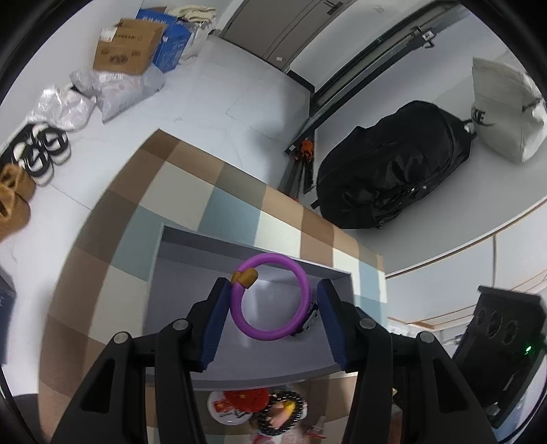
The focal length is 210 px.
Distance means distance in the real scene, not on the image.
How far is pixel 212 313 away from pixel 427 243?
0.493 meters

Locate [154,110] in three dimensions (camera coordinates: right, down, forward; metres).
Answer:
(-0.515, -0.533, 0.698)

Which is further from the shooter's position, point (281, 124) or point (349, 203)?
point (281, 124)

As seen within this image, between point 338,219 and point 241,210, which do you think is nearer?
point 241,210

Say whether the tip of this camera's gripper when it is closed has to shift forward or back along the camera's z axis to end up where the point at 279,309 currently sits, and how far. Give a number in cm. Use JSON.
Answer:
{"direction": "forward", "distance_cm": 7.7}

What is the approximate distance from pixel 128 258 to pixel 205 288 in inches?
2.85

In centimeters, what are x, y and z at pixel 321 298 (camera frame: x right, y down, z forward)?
(2.6, 3.5, 10.7)

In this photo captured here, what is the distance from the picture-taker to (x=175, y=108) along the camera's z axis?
2.525 ft

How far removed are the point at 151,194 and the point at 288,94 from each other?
180.1 centimetres

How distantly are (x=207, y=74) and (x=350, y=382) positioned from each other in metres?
1.538

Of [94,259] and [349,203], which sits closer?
[94,259]

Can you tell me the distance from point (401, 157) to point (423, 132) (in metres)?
0.090

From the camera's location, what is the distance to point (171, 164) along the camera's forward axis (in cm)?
20.1

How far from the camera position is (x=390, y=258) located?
473 mm

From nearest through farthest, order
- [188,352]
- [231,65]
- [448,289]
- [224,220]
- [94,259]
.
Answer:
[188,352]
[94,259]
[224,220]
[448,289]
[231,65]

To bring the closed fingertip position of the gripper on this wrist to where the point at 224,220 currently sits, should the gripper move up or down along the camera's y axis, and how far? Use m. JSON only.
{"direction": "up", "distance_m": 0.048}

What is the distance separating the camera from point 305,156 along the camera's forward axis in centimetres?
105.4

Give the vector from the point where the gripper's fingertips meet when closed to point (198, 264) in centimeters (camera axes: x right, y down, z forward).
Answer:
(-6.3, -0.8, 4.0)

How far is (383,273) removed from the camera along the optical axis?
14.31 inches

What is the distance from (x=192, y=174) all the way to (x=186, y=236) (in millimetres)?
112

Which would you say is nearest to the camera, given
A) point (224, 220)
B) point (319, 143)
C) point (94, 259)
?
point (94, 259)

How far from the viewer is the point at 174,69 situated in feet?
2.836

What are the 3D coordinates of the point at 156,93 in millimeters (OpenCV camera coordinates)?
(-558, -672, 732)

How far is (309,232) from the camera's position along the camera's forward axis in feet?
0.941

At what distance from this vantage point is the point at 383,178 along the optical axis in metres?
0.415

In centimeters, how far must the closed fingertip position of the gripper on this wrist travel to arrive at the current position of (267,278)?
7.5

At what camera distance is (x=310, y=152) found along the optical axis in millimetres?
1083
